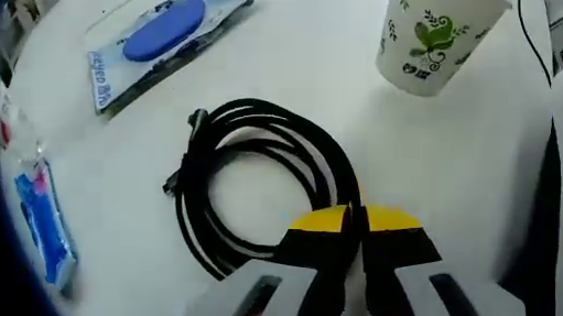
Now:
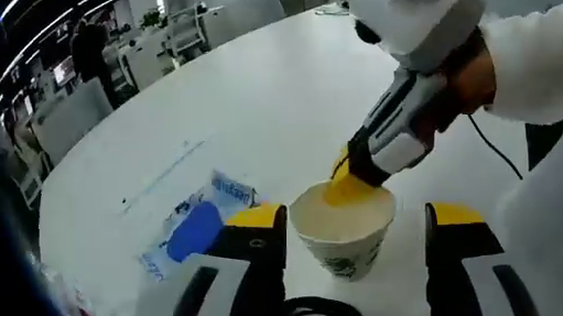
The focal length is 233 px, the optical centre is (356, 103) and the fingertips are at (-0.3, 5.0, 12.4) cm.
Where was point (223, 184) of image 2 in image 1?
out of view
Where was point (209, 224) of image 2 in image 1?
[188, 16]
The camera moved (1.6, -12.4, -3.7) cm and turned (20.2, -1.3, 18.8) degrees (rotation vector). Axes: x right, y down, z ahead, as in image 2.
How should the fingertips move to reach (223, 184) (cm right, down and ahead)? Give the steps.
Same point in image 1: out of view, so can't triangulate
Estimated depth ≈ 28.4 cm
Right of the camera ≈ -19.3 cm
Down from the camera ≈ 11.7 cm
Offset = (right, down, depth) - fingertips = (-19.3, 11.7, 28.4) - (-0.3, 5.0, 12.4) = (-19.0, 6.7, 16.0) cm
Is that point where the fingertips would close? no
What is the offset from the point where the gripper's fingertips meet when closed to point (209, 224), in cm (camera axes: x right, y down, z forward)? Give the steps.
Same point in image 1: (188, 16)
Lens distortion: too large to triangulate
Estimated depth ≈ 23.6 cm
Right of the camera ≈ -19.6 cm
Down from the camera ≈ 16.2 cm
Offset = (right, down, depth) - fingertips = (-19.6, 16.2, 23.6) - (-0.3, 5.0, 12.4) = (-19.3, 11.2, 11.2) cm
Is that point where the fingertips would close? no
